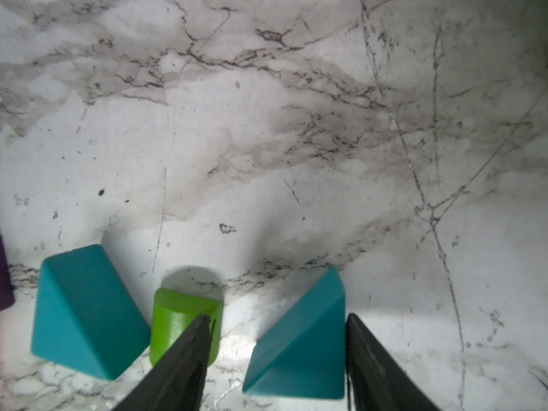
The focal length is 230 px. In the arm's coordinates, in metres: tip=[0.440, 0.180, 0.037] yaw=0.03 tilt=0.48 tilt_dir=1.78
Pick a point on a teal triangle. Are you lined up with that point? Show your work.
Teal triangle: pixel (298, 354)
Spot straight below the gripper: (282, 321)
Offset right in the image ≈ 0.008 m
Offset up in the image ≈ -0.004 m
Image right, in the arm's axes = (cos(yaw), sin(yaw)) = (cos(0.03), sin(0.03)) = (1.000, 0.030)
Image up, in the arm's axes = (-sin(yaw), cos(yaw)) = (-0.030, 1.000)
Move = offset right × image right + offset up × image up = 0.008 × (1.000, 0.030) + (-0.004) × (-0.030, 1.000) = (0.008, -0.004) m
New position = tip + move = (0.440, 0.180) + (0.008, -0.004) = (0.448, 0.176) m
Length of the move = √(0.008² + (-0.004)²) = 0.009 m
Lined up (within 0.02 m)? 0.009 < 0.02, so yes
